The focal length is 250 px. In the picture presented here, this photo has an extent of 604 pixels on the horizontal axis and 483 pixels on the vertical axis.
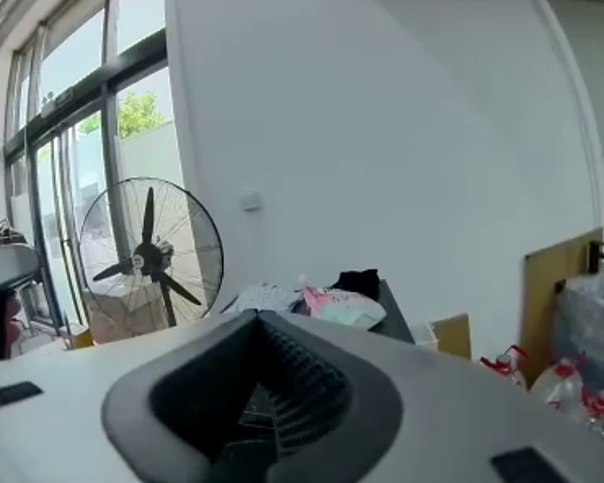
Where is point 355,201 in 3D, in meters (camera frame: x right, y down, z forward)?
(0.272, -0.198, 1.249)

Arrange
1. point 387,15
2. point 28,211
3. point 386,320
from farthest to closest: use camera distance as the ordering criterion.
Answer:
point 28,211 > point 387,15 > point 386,320

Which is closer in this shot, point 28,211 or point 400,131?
point 400,131

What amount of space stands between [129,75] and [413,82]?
233.1 centimetres

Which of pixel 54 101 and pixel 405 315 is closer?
pixel 405 315

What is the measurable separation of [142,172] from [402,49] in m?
2.082

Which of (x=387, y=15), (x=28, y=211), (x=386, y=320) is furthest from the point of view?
(x=28, y=211)

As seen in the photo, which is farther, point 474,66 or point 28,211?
point 28,211

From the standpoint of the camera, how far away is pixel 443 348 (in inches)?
47.23

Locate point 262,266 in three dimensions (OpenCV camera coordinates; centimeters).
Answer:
(-22.3, 14.7, 140.0)

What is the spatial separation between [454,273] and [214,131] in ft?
5.039

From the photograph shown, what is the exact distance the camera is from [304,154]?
1228mm

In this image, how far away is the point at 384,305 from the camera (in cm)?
76.4

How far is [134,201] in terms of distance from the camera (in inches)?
42.46

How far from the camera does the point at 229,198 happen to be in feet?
4.390

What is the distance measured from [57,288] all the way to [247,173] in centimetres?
314.0

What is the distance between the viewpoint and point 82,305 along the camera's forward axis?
217.0 cm

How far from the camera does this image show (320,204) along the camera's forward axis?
4.187 ft

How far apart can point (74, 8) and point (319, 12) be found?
3682 mm

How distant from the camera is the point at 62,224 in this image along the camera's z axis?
6.636ft

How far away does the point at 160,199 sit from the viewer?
1.101m

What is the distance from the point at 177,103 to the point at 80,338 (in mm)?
1685

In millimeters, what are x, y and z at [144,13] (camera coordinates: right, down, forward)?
(-1485, -2206, 1466)
